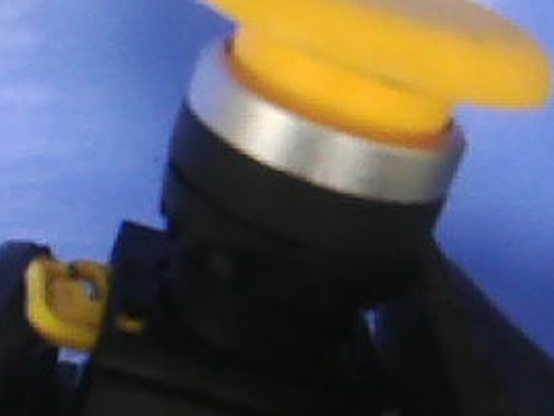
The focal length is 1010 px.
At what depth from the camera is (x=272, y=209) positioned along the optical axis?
10.1 centimetres

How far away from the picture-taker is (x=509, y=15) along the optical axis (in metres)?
0.165

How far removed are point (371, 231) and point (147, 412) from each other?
0.094 ft

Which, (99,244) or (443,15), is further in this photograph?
(99,244)

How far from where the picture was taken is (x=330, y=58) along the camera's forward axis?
3.90 inches

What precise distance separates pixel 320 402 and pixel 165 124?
0.238 ft

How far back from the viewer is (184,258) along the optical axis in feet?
0.348

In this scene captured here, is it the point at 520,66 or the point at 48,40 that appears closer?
the point at 520,66

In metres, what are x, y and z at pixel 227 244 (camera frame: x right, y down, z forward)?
(-0.005, 0.004, 0.103)

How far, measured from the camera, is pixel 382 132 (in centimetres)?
10.3

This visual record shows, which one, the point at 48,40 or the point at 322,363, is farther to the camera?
the point at 48,40

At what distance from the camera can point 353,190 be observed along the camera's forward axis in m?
0.101

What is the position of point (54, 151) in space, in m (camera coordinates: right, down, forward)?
(-0.037, -0.009, 0.168)

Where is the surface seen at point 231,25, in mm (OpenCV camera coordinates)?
(-7, -30, 164)

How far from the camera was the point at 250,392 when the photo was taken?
0.104 meters

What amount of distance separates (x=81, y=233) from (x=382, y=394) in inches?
2.94

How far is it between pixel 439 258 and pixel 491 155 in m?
0.057

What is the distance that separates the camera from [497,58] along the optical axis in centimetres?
10.0

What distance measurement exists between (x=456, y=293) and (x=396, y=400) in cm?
1.4

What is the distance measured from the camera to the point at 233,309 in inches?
4.12
